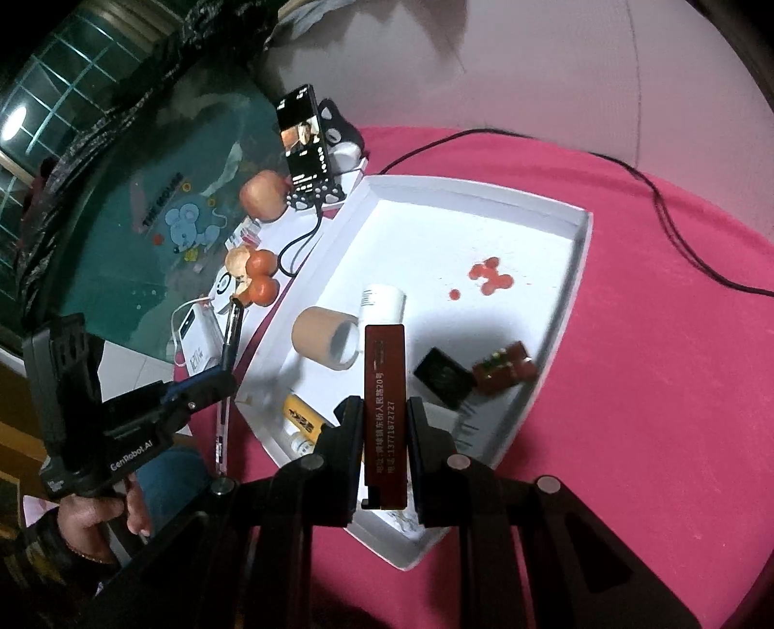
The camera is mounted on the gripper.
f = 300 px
In a camera frame with z pointing forward, is the z-offset from the yellow tube to the flat dark red comb-like bar positive or negative?
=> negative
Which fits the blank to make this false, farther from or closer to: 'the flat dark red comb-like bar is ___ the camera than the yellow tube'?
=> farther from
